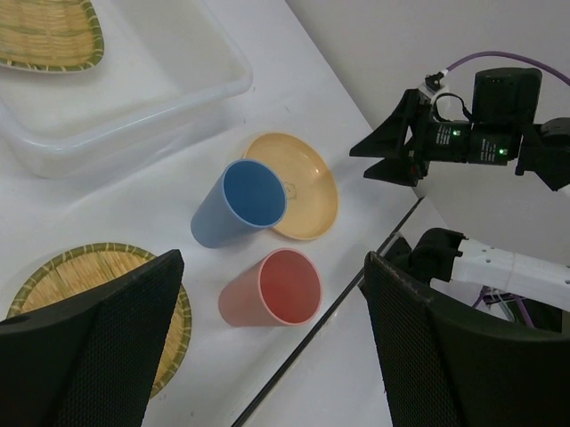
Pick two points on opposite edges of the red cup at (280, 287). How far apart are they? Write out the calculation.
Physical size ≈ 12.2 cm
Edges: (225, 287), (321, 287)
Size in the image = 321 - 225 = 96 px
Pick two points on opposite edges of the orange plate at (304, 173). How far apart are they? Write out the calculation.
Physical size ≈ 19.7 cm
Edges: (275, 133), (317, 236)
Size in the image = sqrt((317 - 275)^2 + (236 - 133)^2) = 111 px
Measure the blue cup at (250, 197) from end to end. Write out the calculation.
Physical size ≈ 13.1 cm
Edges: (215, 248), (270, 169)
Size in the image = sqrt((270 - 215)^2 + (248 - 169)^2) = 96 px
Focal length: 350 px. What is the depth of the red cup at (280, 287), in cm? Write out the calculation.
Distance from the camera = focal length * physical size / size in the image = 350 * 12.2 / 96 = 44.5 cm
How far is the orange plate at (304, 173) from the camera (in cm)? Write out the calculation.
Distance from the camera = focal length * physical size / size in the image = 350 * 19.7 / 111 = 62.1 cm
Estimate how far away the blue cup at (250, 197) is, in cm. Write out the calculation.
Distance from the camera = focal length * physical size / size in the image = 350 * 13.1 / 96 = 47.8 cm
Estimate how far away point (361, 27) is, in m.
0.790
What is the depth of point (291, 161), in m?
0.641
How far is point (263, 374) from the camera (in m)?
0.465
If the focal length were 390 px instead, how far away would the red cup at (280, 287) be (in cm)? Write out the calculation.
Distance from the camera = focal length * physical size / size in the image = 390 * 12.2 / 96 = 49.6 cm
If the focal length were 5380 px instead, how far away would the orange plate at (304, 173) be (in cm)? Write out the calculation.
Distance from the camera = focal length * physical size / size in the image = 5380 * 19.7 / 111 = 954.8 cm
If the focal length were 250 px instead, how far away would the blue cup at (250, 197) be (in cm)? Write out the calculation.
Distance from the camera = focal length * physical size / size in the image = 250 * 13.1 / 96 = 34.1 cm
